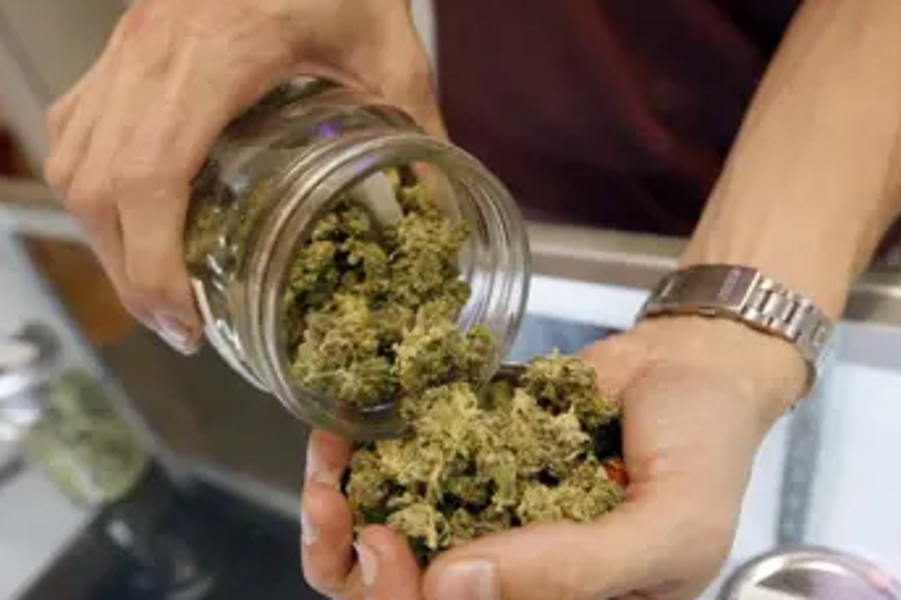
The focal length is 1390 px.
### i need the depth for the wristwatch
Round it.
48 cm

### From this photo, how wide is the open jar located at column 299, row 192? Round it.
11 cm

### Let me know the depth of the open jar located at column 299, row 192. Round it.
42 cm

### what's the real distance the open jar located at column 299, row 192 to the wristwatch located at column 745, row 307
Round it.
16 cm

